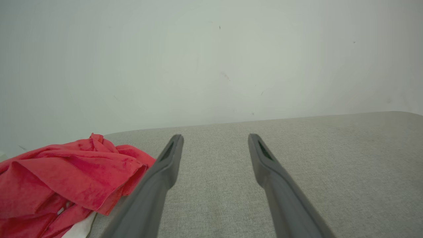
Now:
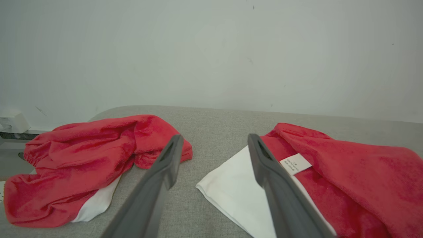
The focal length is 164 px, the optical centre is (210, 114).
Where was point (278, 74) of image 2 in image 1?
[254, 83]
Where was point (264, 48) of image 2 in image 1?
[236, 61]
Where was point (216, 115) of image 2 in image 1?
[195, 132]
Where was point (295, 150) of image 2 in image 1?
hidden
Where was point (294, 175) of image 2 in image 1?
hidden
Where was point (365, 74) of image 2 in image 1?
[335, 72]
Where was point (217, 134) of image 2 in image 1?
[195, 151]
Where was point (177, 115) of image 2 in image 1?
[157, 137]
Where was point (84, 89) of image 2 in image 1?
[66, 122]
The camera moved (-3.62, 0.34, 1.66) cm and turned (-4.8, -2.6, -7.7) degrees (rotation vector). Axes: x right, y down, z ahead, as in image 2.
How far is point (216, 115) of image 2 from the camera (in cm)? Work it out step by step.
Same point in image 1: (195, 132)
Lens distortion: small
With the camera's turn undone = (195, 132) rotated by (4.8, 2.6, 7.7) degrees = (201, 117)
Disparity in x = 201 - 216 = -15 px
Pixels from centre = 201 - 210 = -9 px
Depth = (focal length * move right - pixels from centre * move ahead) / disparity = (164 * (-3.62) - (-9) * 1.66) / (-15) = (-593.68 - (-14.94)) / (-15) = -578.74 / (-15) = 38.6 cm
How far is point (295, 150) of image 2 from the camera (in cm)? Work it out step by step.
Same point in image 1: hidden, so can't triangulate
Estimated depth ~ 23.9 cm
